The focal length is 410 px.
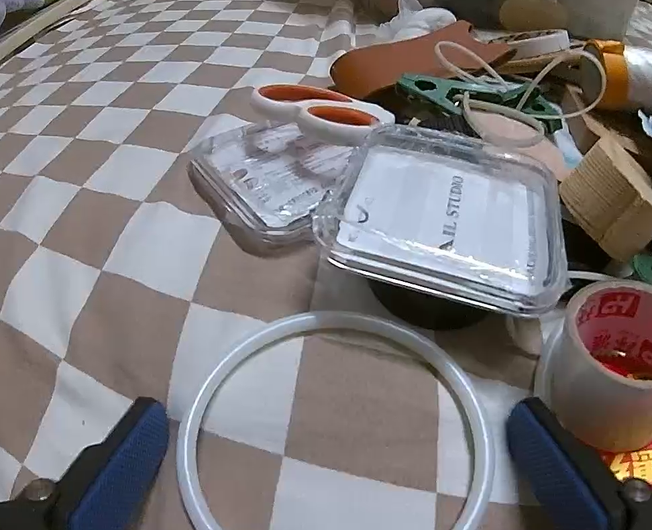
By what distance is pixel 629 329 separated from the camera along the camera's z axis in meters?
0.103

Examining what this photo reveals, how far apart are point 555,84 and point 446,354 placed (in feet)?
0.693

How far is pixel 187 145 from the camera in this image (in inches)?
7.47

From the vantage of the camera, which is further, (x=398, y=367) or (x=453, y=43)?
(x=453, y=43)

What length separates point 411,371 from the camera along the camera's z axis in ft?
0.367

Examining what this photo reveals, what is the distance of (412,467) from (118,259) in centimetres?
12.0

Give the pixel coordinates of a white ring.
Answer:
(339, 324)

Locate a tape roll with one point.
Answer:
(624, 369)

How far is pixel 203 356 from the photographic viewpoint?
0.114 meters

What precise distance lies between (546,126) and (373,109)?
0.283ft

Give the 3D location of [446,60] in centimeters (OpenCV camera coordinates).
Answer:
(6.3, -11.0, 19.4)

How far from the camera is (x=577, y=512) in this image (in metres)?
0.061

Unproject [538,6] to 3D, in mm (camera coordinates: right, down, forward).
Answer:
(219, -275, 329)

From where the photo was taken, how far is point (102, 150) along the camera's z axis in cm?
19.0

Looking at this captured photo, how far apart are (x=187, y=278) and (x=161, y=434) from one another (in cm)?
5.6

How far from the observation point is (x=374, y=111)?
7.23 inches

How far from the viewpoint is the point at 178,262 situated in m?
0.138

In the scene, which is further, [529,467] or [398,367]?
[398,367]

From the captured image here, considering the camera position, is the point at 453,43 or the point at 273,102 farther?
the point at 453,43
